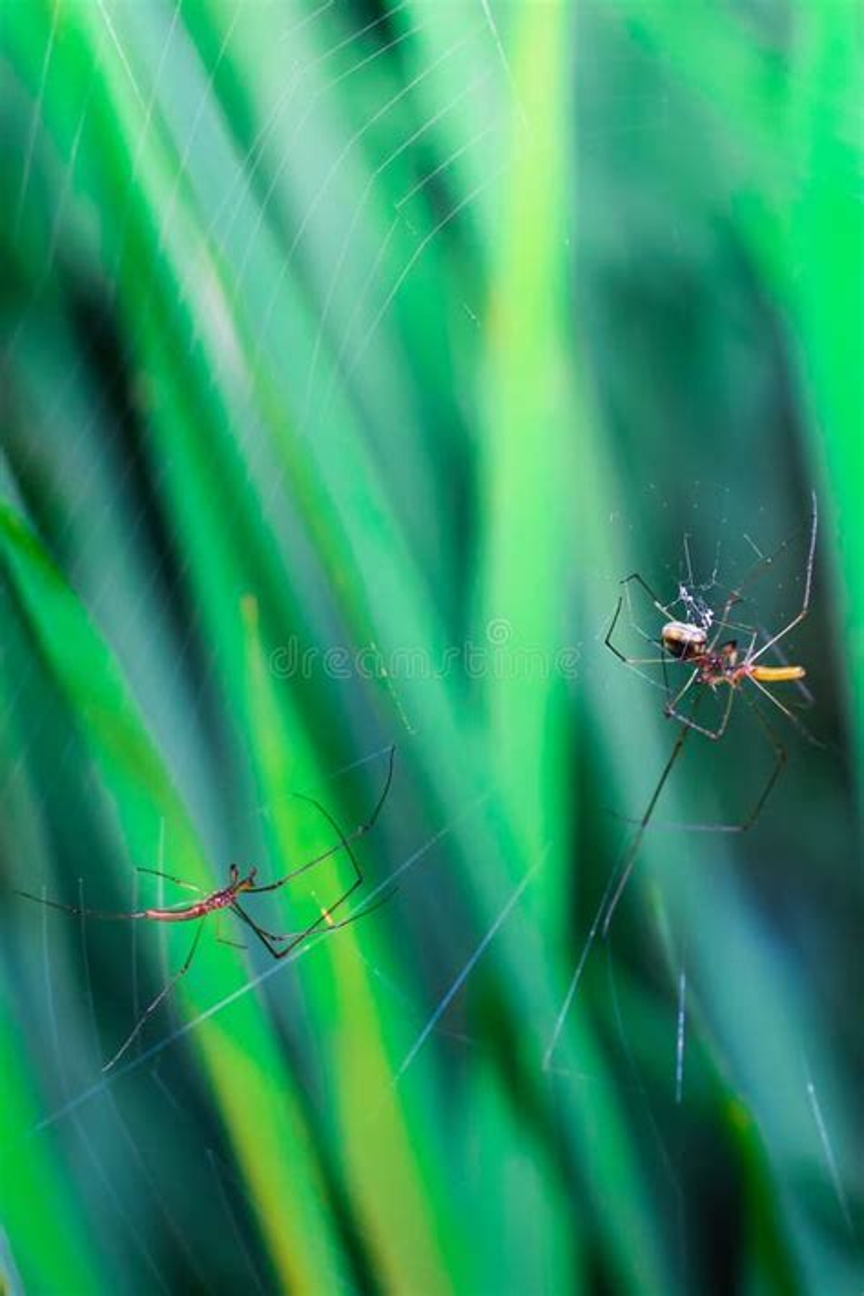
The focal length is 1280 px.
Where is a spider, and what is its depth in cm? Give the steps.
Location: (713, 677)
Endpoints: (607, 932), (812, 498)
Size in the image = √((812 - 607)² + (932 - 498)²) = 480 px
True size ≈ 3.8 cm
Depth = focal length × true size / size in the image = 1280 × 3.8 / 480 = 10.1 cm
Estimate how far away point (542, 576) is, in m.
0.10
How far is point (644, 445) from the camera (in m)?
0.10
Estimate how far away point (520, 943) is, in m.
0.11
